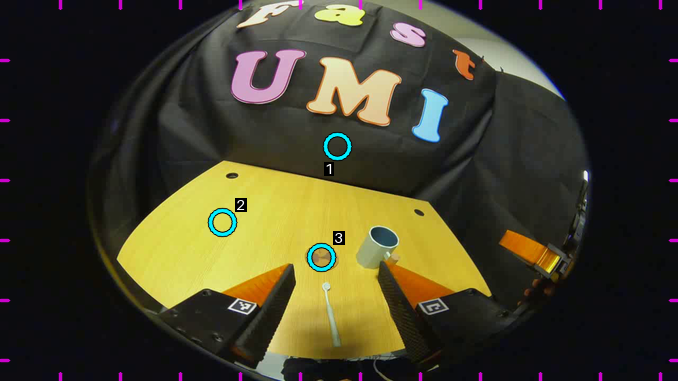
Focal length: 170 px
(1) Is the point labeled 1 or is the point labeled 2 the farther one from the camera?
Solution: the point labeled 1
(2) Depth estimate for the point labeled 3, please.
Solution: 35.6 cm
